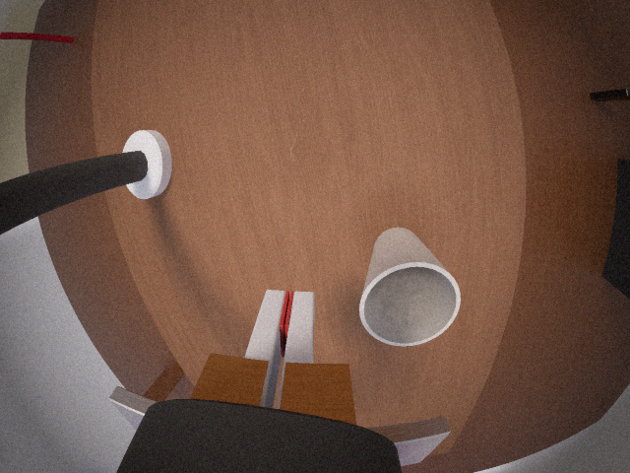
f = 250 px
(1) In this picture, how far from the camera is the cup at (407, 292)?
Solution: about 208 mm
(2) Distance from the cup at (407, 292) to the spot at (380, 422)?
Solution: about 329 mm
(3) How far away from the viewer does the spot at (492, 202) sit?
Solution: about 200 mm
(4) Along the viewing direction, how far away is the spot at (508, 334)?
Solution: about 1116 mm
(5) Which one's further back, the spot at (395, 401) or the spot at (363, 165)?
Solution: the spot at (395, 401)
